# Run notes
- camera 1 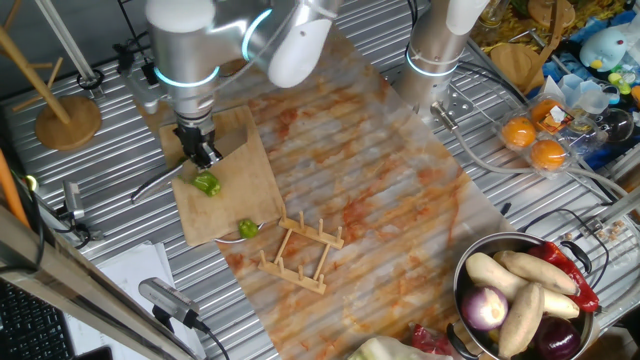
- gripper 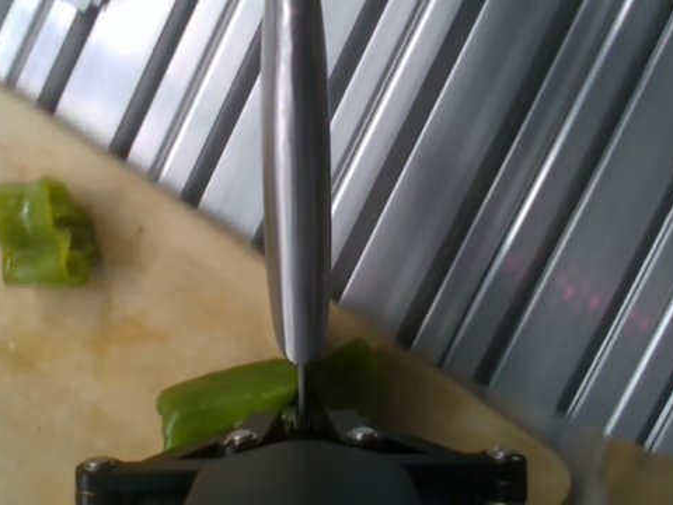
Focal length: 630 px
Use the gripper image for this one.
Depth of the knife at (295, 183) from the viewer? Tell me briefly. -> Estimated at 14.8cm.
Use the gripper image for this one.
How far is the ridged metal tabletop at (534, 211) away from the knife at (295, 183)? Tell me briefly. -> ~17.5cm
